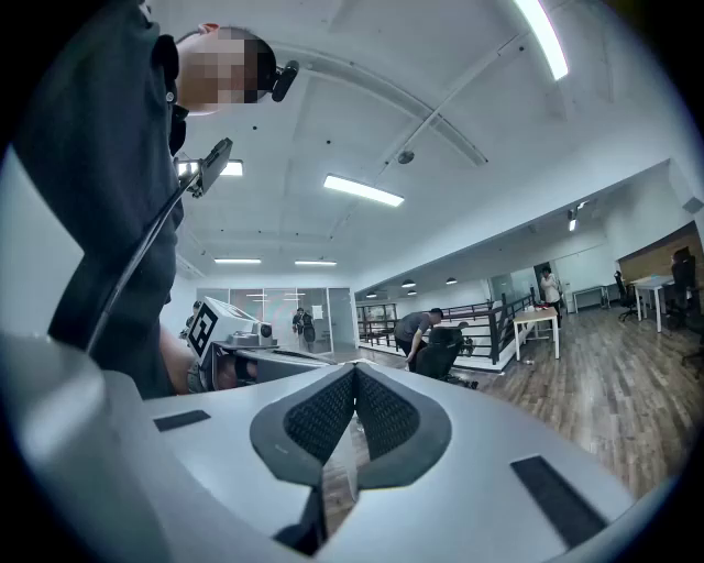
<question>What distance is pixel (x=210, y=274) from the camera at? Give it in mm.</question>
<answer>3983 millimetres</answer>
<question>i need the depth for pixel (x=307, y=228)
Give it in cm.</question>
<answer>424.7 centimetres</answer>
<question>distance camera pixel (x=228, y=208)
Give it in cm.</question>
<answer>292.4 centimetres</answer>
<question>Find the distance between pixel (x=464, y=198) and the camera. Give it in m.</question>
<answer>2.587 metres</answer>
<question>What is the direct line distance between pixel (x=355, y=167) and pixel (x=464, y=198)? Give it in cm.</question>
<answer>206.6 centimetres</answer>
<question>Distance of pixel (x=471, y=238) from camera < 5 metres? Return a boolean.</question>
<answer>True</answer>
